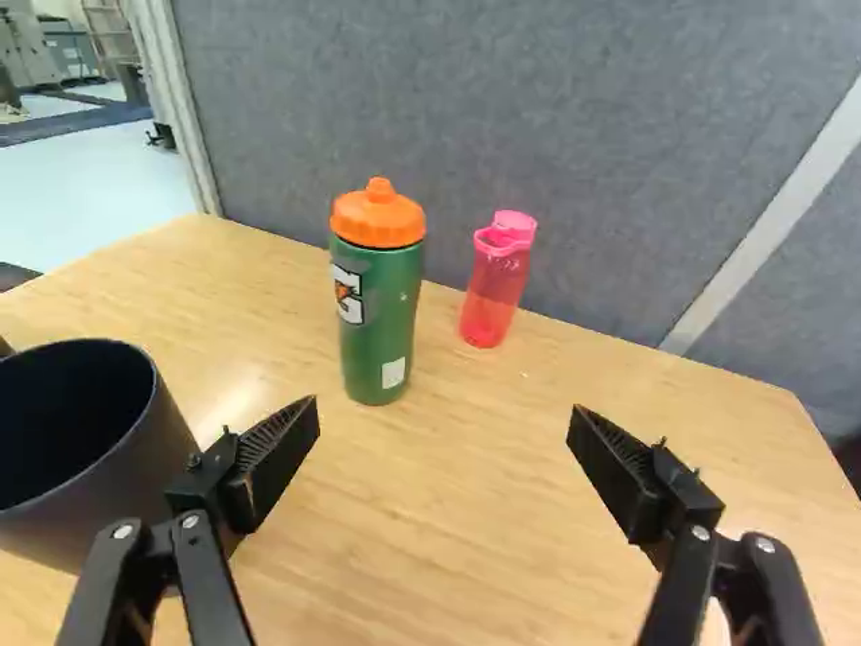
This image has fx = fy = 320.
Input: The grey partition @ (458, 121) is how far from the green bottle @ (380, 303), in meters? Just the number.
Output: 0.312
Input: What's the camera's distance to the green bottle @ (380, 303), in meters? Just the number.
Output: 0.259
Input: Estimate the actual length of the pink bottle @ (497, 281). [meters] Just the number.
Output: 0.176
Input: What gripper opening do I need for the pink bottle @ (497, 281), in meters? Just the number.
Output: 0.064
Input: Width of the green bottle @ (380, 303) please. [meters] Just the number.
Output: 0.070
